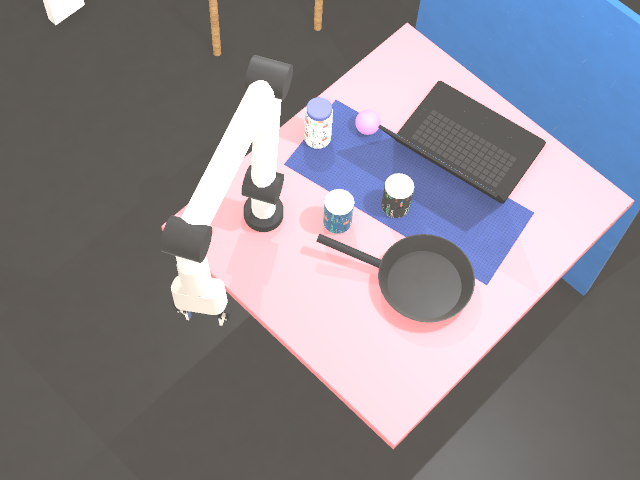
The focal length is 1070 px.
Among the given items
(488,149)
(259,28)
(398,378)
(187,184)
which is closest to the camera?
(398,378)

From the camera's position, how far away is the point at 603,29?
2559 mm

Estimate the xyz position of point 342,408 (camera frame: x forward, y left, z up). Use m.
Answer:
(3.260, -0.069, -0.513)

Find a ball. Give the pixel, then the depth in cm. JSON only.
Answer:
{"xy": [367, 122], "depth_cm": 281.5}

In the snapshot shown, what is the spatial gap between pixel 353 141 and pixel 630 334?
1191mm

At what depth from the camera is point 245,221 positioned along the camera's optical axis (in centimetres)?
273.2

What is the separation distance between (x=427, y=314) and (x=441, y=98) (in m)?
0.638

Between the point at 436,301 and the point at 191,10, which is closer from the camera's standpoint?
the point at 436,301

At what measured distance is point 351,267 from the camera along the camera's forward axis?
105.99 inches

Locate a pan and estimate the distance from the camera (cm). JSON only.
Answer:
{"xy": [420, 276], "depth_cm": 268.2}

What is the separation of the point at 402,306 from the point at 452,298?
0.128 metres

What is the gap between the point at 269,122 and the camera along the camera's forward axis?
2.381 meters

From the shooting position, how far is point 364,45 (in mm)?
3876

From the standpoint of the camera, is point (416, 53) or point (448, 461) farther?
point (448, 461)

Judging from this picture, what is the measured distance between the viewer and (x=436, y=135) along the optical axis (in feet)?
9.385

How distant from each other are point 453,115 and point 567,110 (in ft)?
0.998

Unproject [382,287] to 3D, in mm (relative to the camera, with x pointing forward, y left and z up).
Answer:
(2629, -154, -117)

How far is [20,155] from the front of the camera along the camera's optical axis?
11.878ft

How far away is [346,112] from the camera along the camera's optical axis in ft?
9.512
